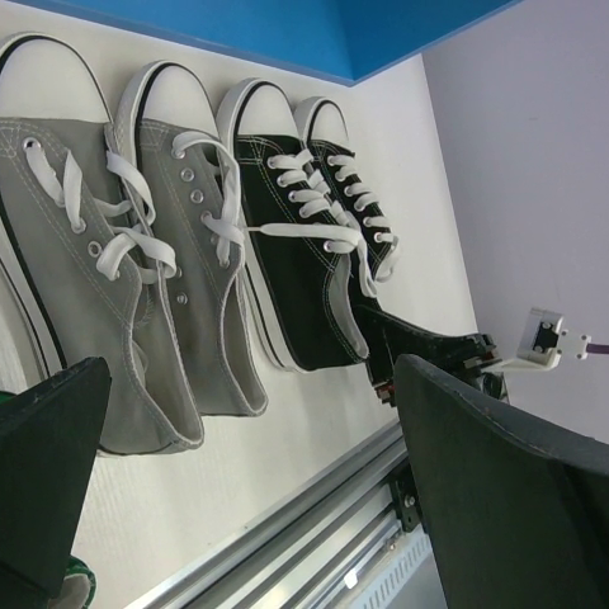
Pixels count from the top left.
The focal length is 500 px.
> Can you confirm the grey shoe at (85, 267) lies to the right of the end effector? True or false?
False
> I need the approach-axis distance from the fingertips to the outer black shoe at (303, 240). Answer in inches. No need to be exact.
Around 9 inches to go.
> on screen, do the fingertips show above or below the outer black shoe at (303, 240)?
The fingertips appear below the outer black shoe at (303, 240) in the frame.
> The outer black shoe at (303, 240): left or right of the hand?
Right, no doubt.
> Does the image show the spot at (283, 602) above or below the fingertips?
In the image, the spot at (283, 602) is below the fingertips.
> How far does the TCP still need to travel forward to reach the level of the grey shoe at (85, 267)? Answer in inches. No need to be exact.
4 inches from the fingertips.
